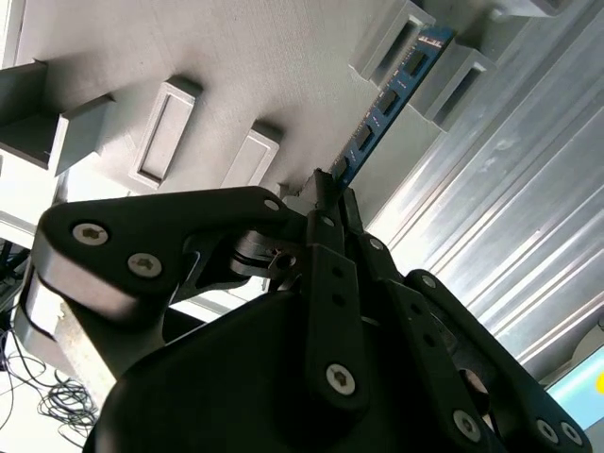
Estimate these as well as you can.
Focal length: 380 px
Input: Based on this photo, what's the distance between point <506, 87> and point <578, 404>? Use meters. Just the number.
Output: 0.24
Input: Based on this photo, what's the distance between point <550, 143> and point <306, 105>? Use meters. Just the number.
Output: 0.14
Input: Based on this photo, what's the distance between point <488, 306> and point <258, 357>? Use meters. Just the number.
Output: 0.25
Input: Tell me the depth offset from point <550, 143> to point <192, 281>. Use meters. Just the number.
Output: -0.11
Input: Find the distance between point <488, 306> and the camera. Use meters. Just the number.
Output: 0.27
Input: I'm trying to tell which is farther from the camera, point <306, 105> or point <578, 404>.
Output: point <578, 404>
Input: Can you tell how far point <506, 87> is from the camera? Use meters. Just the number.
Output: 0.19
